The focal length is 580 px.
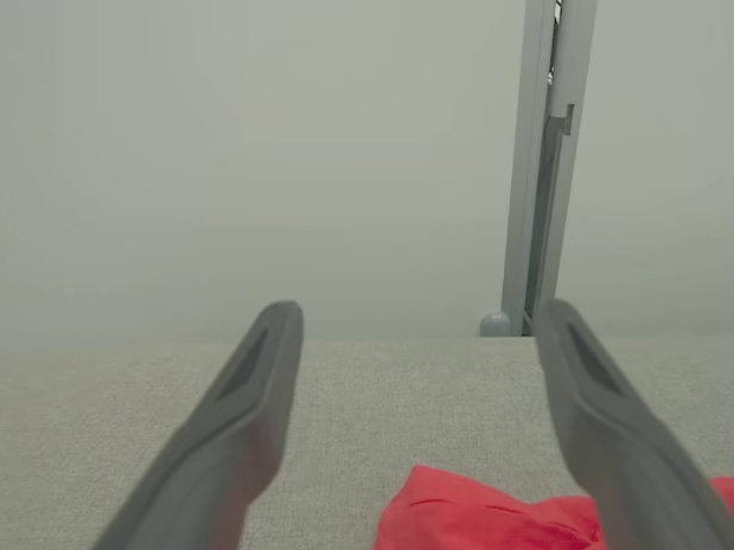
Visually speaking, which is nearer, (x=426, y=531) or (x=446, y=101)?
(x=426, y=531)

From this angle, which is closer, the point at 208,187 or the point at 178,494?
the point at 178,494

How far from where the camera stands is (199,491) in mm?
72

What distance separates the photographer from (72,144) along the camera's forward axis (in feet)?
2.220

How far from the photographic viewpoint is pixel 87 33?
619mm

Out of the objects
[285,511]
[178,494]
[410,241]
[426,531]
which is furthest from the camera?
[410,241]

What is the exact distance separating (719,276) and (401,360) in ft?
1.655

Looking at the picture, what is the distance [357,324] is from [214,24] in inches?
15.12

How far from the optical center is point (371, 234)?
701 mm

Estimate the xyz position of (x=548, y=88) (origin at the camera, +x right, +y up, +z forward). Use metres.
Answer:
(0.202, 0.209, 0.626)

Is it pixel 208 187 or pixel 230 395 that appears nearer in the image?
pixel 230 395

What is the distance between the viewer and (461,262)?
0.710m

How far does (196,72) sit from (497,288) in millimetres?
427

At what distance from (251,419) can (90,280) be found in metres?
0.748

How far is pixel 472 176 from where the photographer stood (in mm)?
659

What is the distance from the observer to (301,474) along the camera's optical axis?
1.051 ft

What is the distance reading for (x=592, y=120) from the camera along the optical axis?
63.1cm

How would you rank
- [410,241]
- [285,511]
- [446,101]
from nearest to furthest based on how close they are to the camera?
[285,511], [446,101], [410,241]

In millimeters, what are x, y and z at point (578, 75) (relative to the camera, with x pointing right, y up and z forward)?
(231, 219, 610)

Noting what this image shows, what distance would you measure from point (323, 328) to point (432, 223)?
0.199m

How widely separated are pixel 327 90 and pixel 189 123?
0.521 feet

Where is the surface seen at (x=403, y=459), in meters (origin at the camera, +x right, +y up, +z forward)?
(0.021, -0.100, 0.327)

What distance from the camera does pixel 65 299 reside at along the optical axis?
2.533 feet
